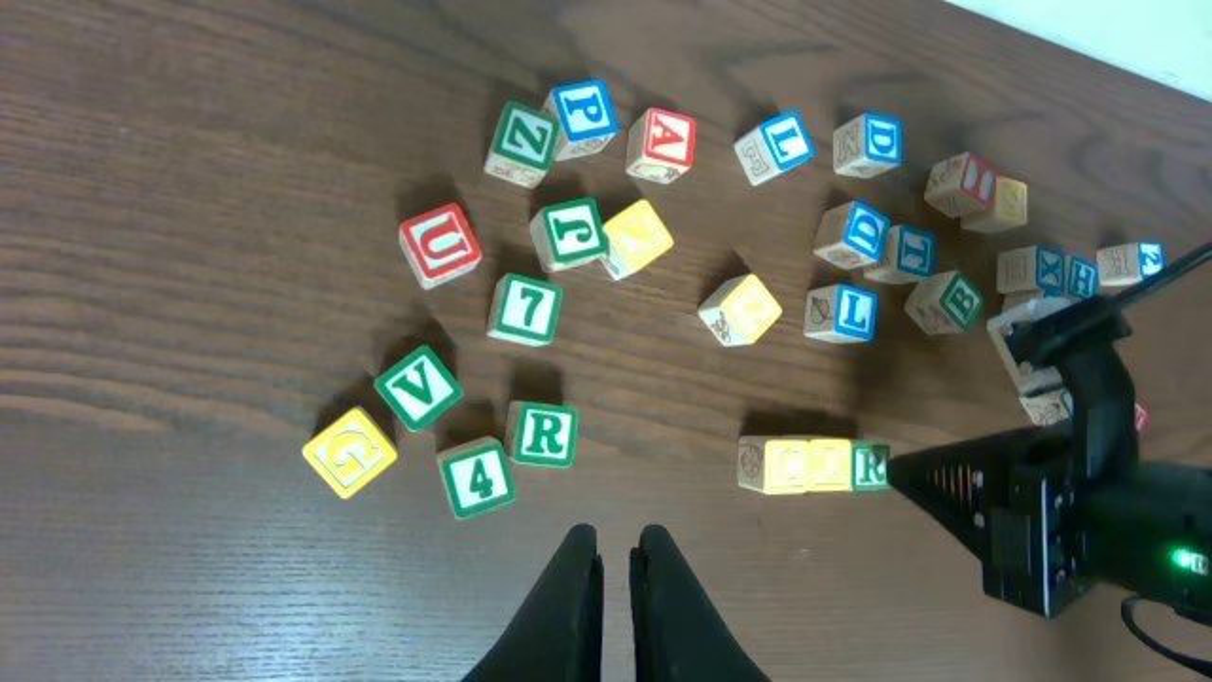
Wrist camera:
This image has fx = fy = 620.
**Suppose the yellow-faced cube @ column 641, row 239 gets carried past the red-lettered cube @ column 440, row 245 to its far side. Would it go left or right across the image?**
Left

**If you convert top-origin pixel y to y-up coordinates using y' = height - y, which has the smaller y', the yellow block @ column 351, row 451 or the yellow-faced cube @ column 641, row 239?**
The yellow block

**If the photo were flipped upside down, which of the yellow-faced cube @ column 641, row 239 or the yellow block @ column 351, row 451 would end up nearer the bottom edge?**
The yellow-faced cube

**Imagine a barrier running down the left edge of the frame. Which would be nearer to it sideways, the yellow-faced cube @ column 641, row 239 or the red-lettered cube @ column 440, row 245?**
The red-lettered cube

